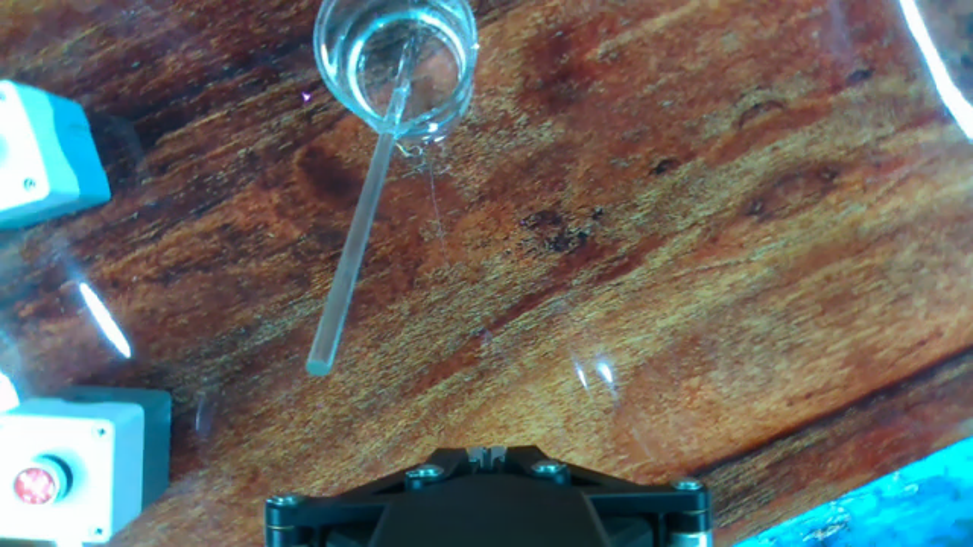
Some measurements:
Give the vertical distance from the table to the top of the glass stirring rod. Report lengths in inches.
It reaches 9.8 inches.
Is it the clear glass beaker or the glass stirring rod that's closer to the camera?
The glass stirring rod is closer to the camera.
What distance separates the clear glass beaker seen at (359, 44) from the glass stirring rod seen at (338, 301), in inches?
Roughly 9.1 inches.
